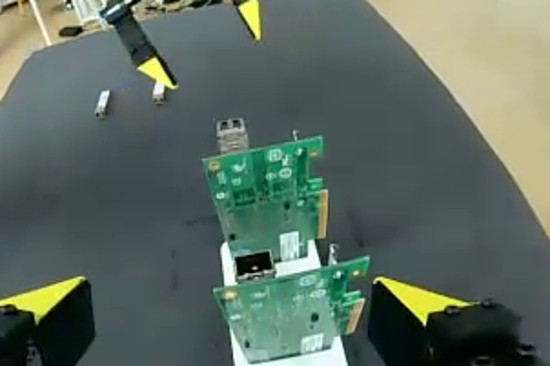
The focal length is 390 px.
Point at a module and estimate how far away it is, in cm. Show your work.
Location: (266, 190)
Edges: (219, 214), (326, 193)
Size in pixels = √((326 - 219)² + (214 - 193)²) = 109 px
Actual size ≈ 6.8 cm
Distance from the camera = focal length × actual size / size in pixels = 390 × 6.8 / 109 = 24.3 cm
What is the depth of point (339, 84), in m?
0.479
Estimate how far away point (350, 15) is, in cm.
61.8
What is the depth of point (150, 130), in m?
0.464
